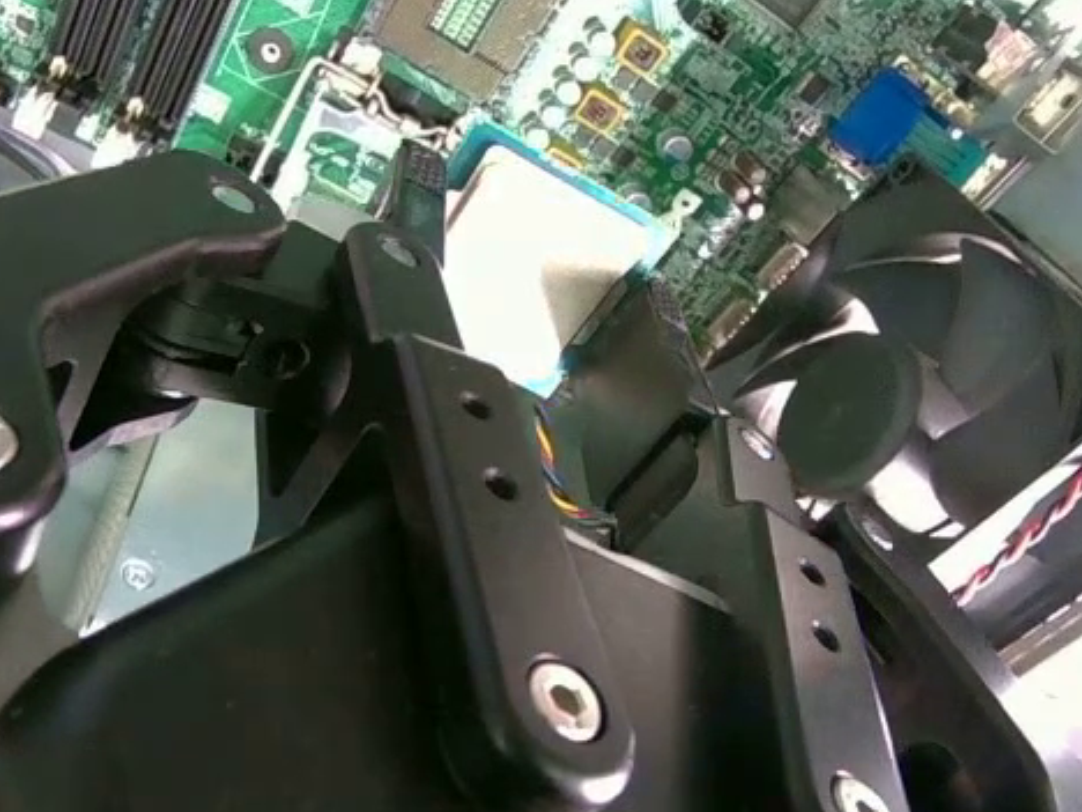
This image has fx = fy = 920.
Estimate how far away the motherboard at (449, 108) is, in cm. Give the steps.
Physical size ≈ 24.5 cm
Edge pixels: (15, 108), (990, 108)
Size in pixels = 990 - 15 = 975 px
Depth = focal length × physical size / size in pixels = 920 × 24.5 / 975 = 23.1 cm
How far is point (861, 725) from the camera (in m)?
0.085
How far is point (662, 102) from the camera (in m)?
0.248
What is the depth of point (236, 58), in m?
0.238
